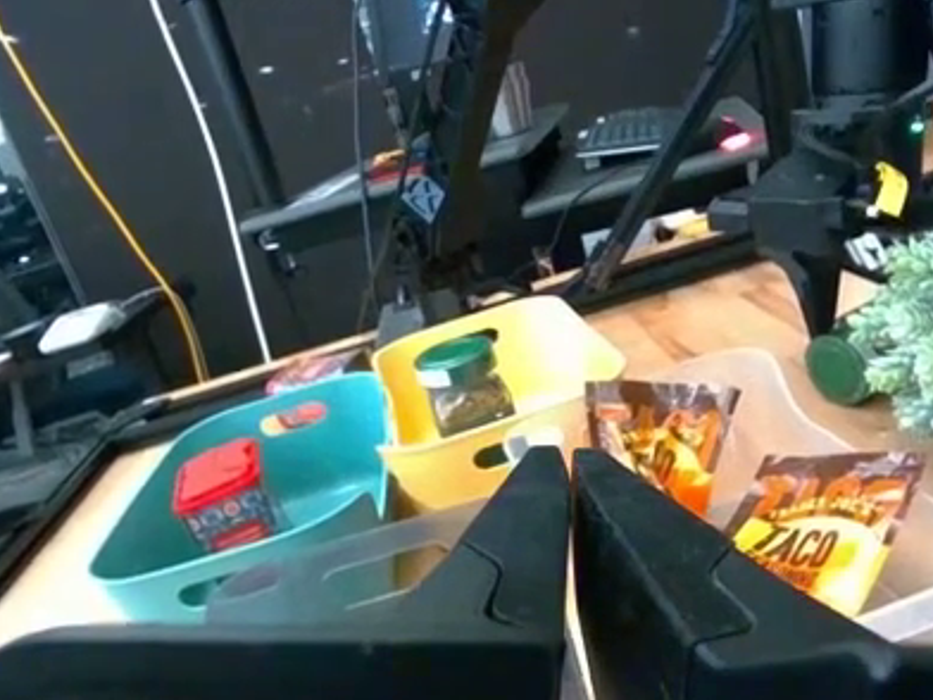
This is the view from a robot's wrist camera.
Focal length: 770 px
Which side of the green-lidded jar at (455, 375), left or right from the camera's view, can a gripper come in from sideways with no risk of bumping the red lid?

Right

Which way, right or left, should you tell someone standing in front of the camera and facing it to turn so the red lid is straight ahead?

Right

